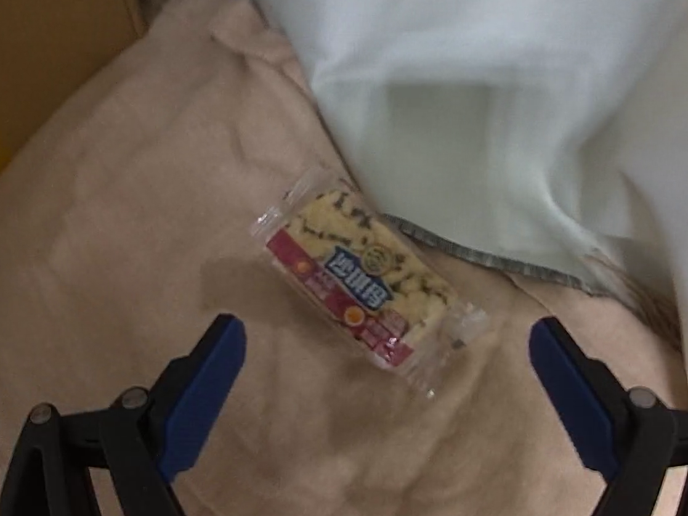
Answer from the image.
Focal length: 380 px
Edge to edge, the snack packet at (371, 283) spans 4 centimeters.
